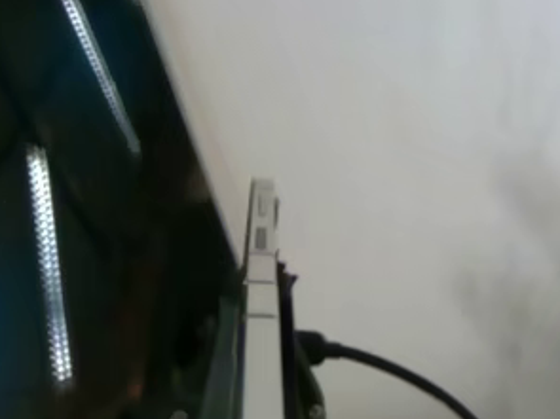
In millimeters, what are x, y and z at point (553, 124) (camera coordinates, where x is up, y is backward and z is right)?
(66, -459, 210)

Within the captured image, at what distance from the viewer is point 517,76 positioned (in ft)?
1.432

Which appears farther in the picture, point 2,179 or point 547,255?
point 2,179

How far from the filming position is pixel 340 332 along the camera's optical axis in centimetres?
63.8

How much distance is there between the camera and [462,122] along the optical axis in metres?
0.464

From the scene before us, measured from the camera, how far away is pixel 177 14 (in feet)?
1.392

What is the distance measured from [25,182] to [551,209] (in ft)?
1.550

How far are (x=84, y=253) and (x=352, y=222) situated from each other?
279 millimetres

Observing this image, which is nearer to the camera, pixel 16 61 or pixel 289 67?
pixel 289 67

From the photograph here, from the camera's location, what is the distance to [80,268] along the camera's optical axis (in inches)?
25.71

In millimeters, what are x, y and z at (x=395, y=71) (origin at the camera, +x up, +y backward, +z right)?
(99, -440, 84)

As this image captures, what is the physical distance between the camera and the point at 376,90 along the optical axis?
0.451m

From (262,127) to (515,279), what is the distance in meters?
0.288

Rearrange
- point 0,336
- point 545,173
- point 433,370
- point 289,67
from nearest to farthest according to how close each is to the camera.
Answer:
point 289,67
point 545,173
point 433,370
point 0,336

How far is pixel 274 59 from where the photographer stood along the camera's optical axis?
441mm

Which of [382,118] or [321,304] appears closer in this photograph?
[382,118]

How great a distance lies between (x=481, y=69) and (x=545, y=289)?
0.257m

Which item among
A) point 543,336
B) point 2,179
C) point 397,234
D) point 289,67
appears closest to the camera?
point 289,67

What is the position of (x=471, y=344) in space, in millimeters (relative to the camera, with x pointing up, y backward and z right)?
(-145, -641, 207)

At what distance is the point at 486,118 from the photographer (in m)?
0.460

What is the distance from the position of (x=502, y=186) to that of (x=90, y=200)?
14.51 inches

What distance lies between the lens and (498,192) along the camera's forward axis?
1.656 ft

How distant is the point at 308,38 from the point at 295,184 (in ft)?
0.421
